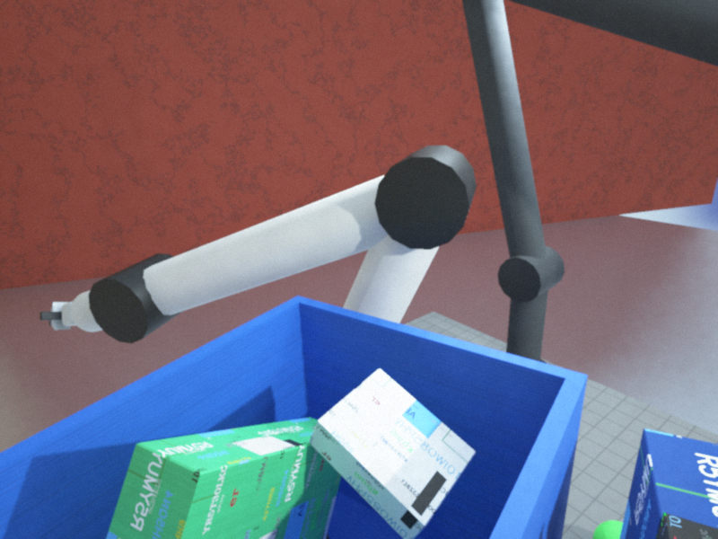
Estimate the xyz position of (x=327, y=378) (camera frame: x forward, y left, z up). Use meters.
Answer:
(0.445, 0.031, -0.106)

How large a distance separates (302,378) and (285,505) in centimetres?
17.3

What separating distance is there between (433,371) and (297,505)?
0.457 feet

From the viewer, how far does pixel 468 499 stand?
0.39m

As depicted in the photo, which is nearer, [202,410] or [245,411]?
[202,410]

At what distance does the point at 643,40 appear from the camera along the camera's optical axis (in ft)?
1.33

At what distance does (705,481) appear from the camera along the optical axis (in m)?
0.25

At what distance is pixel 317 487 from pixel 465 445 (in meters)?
0.11

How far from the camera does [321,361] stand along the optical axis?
44.1cm

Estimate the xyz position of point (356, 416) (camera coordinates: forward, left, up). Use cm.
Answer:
(30.6, 0.2, -9.8)

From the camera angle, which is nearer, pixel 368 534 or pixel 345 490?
pixel 368 534

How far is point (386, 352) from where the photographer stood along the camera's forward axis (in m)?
0.39

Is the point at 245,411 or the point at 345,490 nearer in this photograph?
the point at 245,411

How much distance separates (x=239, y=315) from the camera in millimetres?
2760

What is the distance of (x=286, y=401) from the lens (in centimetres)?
44.4

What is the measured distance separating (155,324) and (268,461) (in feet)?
1.26

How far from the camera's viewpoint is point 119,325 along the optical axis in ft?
1.90

